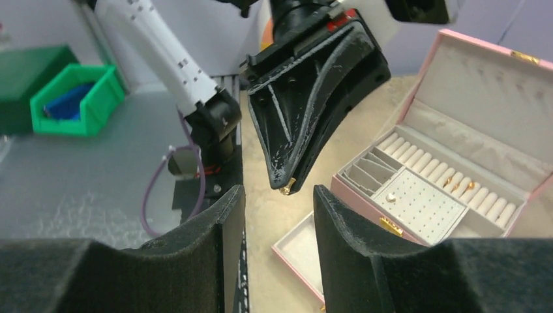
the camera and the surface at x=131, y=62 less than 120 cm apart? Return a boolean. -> true
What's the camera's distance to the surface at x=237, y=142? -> 61.0 cm
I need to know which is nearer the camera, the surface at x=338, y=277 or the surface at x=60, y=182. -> the surface at x=338, y=277
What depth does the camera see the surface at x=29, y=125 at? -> 61.6 cm
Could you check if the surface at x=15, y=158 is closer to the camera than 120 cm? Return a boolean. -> true
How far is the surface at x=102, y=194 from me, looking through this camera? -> 52.4 cm
